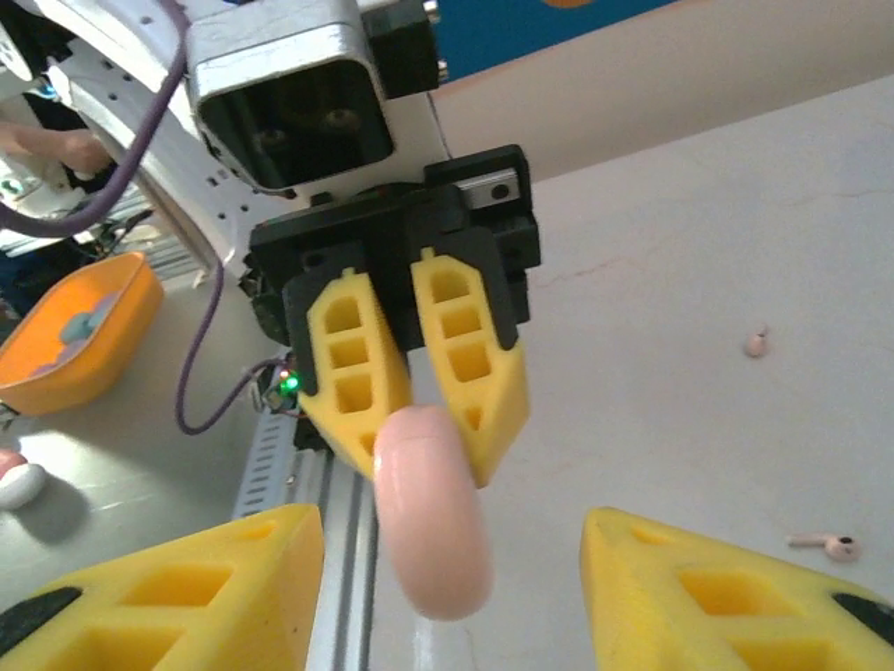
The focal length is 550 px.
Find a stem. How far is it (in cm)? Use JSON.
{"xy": [831, 544], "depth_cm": 29.2}
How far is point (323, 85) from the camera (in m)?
0.122
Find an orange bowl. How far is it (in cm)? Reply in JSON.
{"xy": [71, 336], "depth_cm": 73.0}
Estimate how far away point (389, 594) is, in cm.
36.4
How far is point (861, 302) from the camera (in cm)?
40.3
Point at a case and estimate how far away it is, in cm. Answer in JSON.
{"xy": [435, 517], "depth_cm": 11.5}
